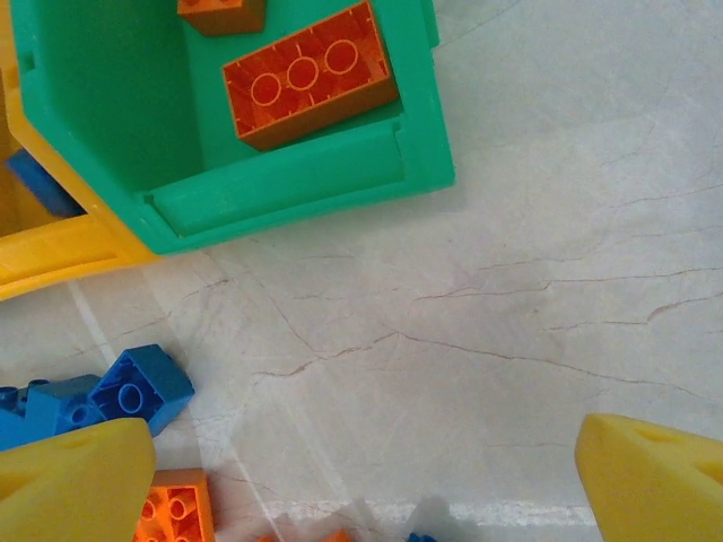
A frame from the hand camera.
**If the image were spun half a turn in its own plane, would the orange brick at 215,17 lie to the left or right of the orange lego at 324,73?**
Right.

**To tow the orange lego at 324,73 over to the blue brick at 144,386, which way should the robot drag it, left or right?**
Left.

